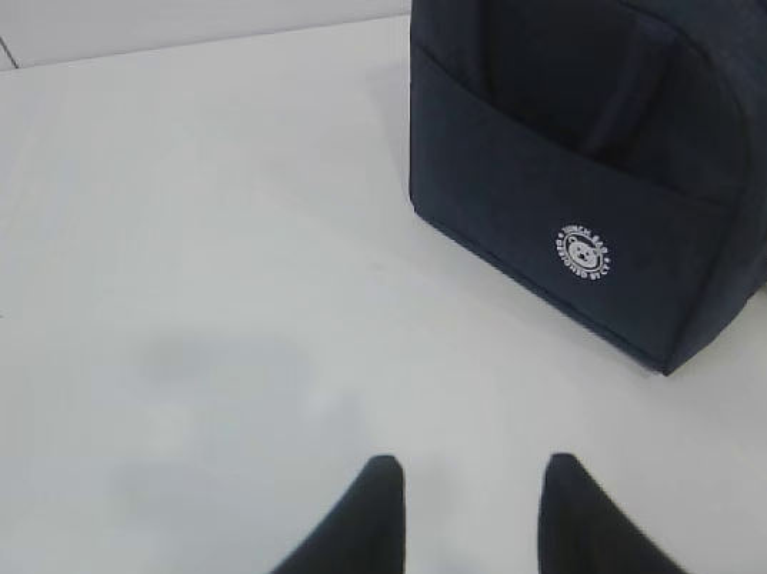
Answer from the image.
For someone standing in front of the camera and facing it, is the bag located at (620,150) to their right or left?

Left

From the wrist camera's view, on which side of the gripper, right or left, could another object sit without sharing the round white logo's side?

Left

